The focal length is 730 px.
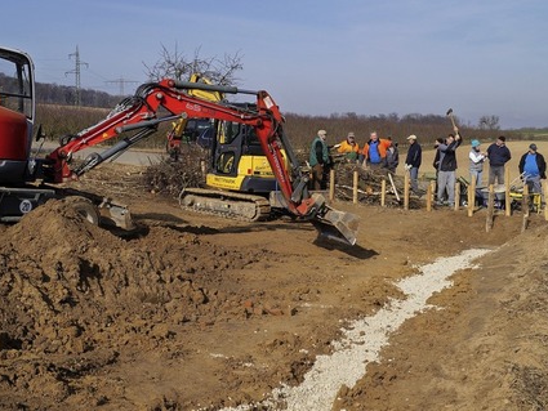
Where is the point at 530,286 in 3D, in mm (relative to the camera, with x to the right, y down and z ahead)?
(3336, 1056, 9547)

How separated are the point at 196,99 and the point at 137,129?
1052 mm

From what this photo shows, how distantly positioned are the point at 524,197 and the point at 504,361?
9.68 m

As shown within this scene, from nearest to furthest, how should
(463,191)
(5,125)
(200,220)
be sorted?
(5,125), (200,220), (463,191)

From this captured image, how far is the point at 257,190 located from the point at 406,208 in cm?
441

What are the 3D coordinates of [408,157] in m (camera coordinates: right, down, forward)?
(3.59, -1.28, 19.62)

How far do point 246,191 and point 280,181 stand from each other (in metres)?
4.05

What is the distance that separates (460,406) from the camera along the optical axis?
5979 mm

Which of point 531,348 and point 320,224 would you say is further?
point 320,224

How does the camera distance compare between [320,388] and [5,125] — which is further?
[5,125]

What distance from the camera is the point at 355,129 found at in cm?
4994

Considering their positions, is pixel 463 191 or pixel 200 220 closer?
pixel 200 220

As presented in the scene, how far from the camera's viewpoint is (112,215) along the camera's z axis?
36.3 ft

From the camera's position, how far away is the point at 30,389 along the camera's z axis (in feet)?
19.2

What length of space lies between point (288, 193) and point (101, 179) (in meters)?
9.69

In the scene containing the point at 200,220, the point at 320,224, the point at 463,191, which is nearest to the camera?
the point at 320,224

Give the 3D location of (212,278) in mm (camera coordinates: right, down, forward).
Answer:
(-874, 1037, 10311)

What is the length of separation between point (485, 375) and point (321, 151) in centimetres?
1254

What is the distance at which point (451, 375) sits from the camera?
22.4 feet

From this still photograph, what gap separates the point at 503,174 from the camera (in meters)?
19.1

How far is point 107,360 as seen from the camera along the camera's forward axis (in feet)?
22.6

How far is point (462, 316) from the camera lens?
915cm

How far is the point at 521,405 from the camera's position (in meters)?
5.57
